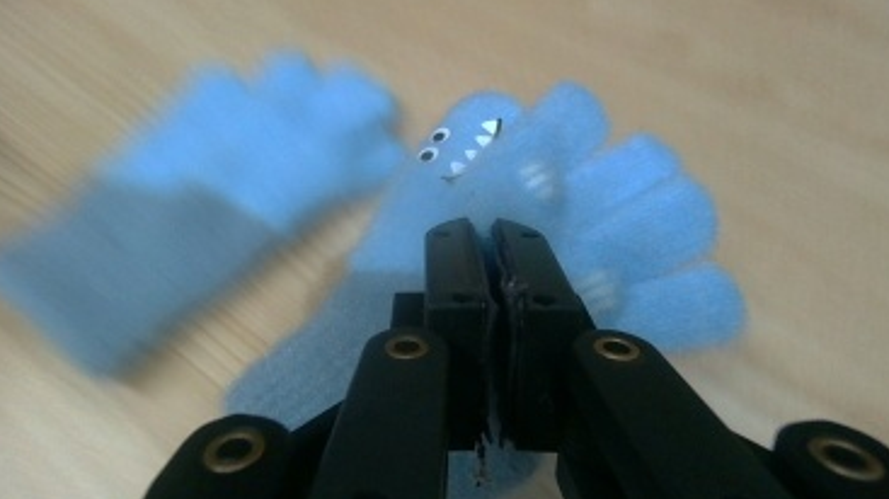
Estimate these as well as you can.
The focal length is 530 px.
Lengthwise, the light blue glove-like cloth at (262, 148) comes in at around 13 centimeters.
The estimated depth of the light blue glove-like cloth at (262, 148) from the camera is 17 centimeters.
